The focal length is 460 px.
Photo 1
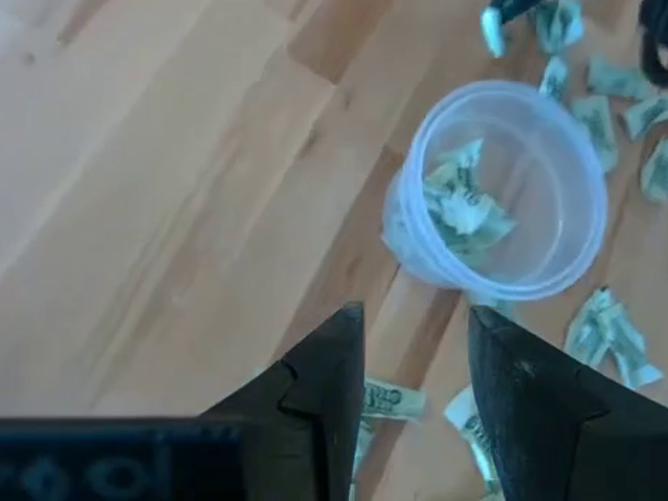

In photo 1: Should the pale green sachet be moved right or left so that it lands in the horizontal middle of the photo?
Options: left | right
left
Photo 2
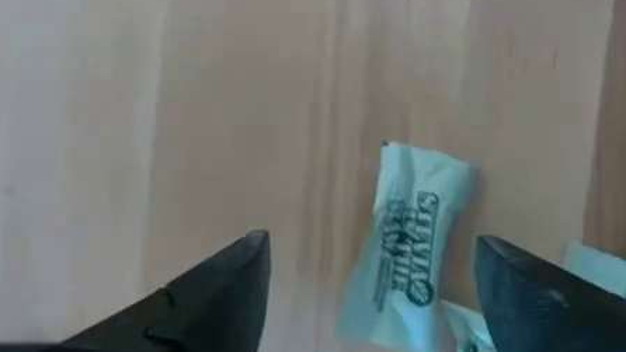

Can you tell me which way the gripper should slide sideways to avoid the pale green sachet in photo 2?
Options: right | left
left
